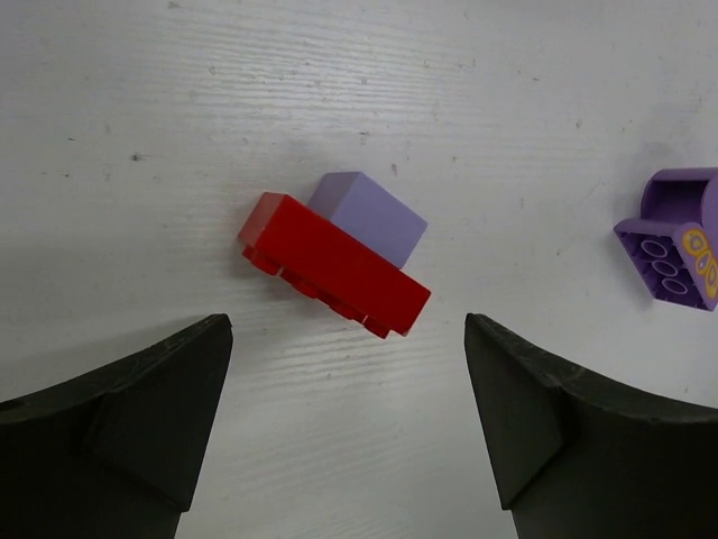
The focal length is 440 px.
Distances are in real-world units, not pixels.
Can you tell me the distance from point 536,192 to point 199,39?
15.8cm

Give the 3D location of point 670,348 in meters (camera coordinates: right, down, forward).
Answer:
(0.200, 0.047, 0.281)

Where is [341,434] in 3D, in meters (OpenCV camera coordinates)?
(-0.009, 0.069, 0.191)

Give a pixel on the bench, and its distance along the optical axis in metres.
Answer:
(168,135), 0.142 metres

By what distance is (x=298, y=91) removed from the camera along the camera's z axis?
157 millimetres

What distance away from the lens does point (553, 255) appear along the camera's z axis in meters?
0.223

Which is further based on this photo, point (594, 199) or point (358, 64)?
point (594, 199)

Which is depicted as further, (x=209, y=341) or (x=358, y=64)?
(x=358, y=64)

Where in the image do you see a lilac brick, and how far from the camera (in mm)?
[368, 213], 144 mm

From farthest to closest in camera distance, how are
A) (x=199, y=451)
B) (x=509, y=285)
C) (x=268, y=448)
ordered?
(x=509, y=285)
(x=268, y=448)
(x=199, y=451)

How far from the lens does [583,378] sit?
0.288 ft

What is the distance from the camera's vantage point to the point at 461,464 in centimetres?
22.4

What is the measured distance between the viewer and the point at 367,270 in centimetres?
14.3

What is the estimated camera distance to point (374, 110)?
170 mm

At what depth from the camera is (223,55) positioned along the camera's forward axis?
145 millimetres

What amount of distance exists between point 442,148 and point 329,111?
0.052 m

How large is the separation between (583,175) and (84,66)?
0.709 ft

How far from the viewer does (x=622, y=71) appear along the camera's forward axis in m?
0.219

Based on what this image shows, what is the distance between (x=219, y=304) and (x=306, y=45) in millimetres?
98

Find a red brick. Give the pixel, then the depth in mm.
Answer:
(334, 265), 138 mm
